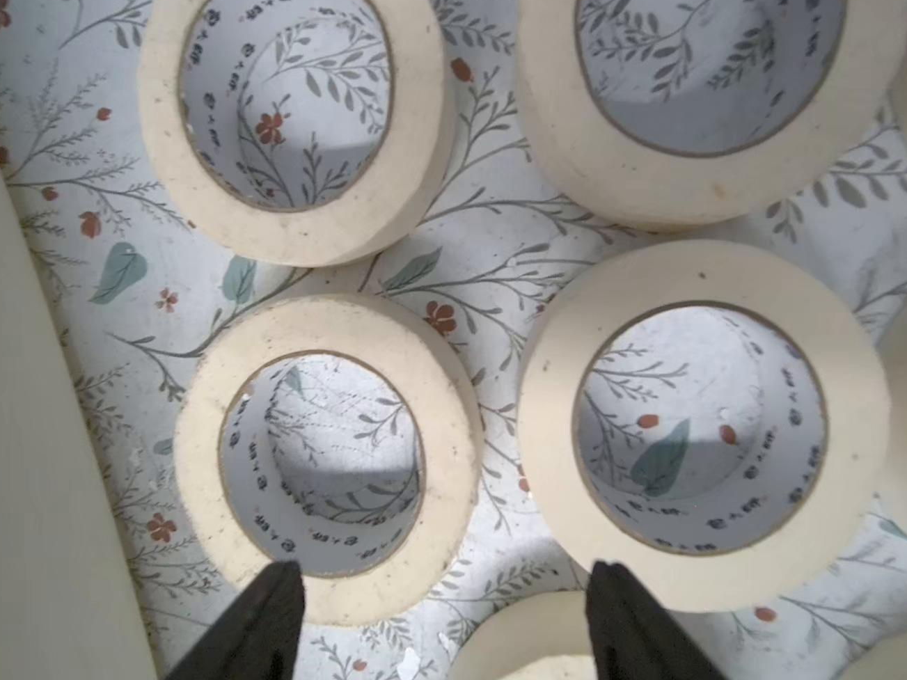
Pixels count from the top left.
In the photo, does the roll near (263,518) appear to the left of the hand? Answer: yes
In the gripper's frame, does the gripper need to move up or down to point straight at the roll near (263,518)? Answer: down
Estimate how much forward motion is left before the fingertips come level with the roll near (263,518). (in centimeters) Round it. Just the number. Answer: 7
